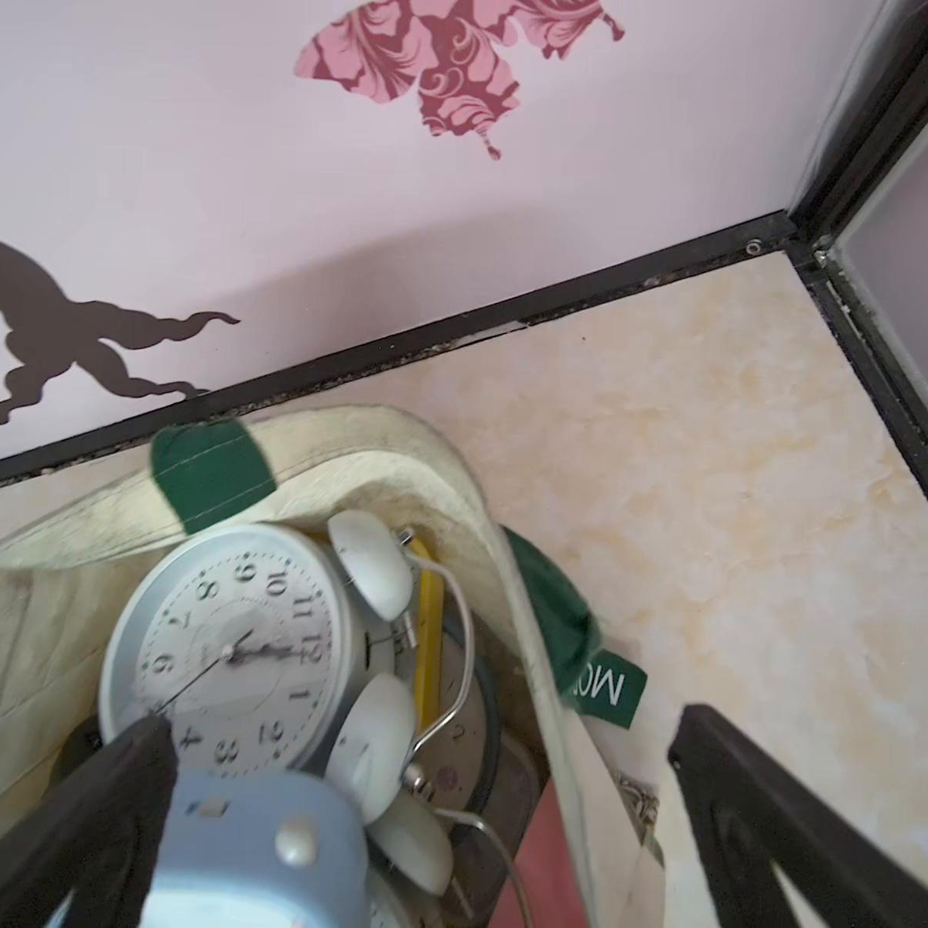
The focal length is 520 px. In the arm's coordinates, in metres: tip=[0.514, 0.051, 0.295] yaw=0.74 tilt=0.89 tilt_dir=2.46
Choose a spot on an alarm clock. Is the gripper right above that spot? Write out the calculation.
Alarm clock: at (250, 646)
Going straight down, the gripper lands at: (504, 707)
Error right in the image ≈ -0.093 m
Error up in the image ≈ 0.024 m
Image right, in the arm's axes = (cos(yaw), sin(yaw)) = (cos(0.74), sin(0.74)) = (0.738, 0.674)
Image up, in the arm's axes = (-sin(yaw), cos(yaw)) = (-0.674, 0.738)
Move = error right · image right + error up · image up = -0.093 · (0.738, 0.674) + 0.024 · (-0.674, 0.738) = (-0.085, -0.045) m
Target = tip + move = (0.514, 0.051) + (-0.085, -0.045) = (0.429, 0.006) m
Length of the move = √((-0.085)² + (-0.045)²) = 0.096 m
Lined up (within 0.02 m)? 0.096 ≥ 0.02, so no
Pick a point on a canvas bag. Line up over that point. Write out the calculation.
Canvas bag: at (39, 597)
Going straight down, the gripper lands at: (504, 707)
Error right in the image ≈ -0.175 m
Error up in the image ≈ 0.040 m
Image right, in the arm's axes = (cos(yaw), sin(yaw)) = (cos(0.74), sin(0.74)) = (0.738, 0.674)
Image up, in the arm's axes = (-sin(yaw), cos(yaw)) = (-0.674, 0.738)
Move = error right · image right + error up · image up = -0.175 · (0.738, 0.674) + 0.040 · (-0.674, 0.738) = (-0.156, -0.088) m
Target = tip + move = (0.514, 0.051) + (-0.156, -0.088) = (0.358, -0.037) m
Length of the move = √((-0.156)² + (-0.088)²) = 0.179 m
Lined up already (within 0.02 m)? 0.179 ≥ 0.02, so no
